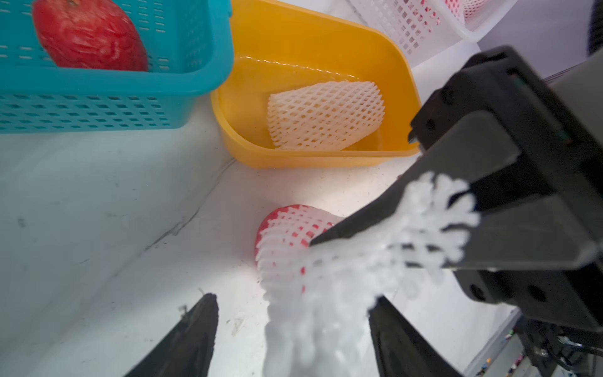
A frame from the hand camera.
### Which side edge, right or left, could the apple near (x=88, y=36) reach only after the longer sideways trip?
[1] right [2] left
1

### If this photo were cut into a left photo and a right photo, which one, left or right, would the apple near (x=88, y=36) mostly fit into?
[1] left [2] right
1

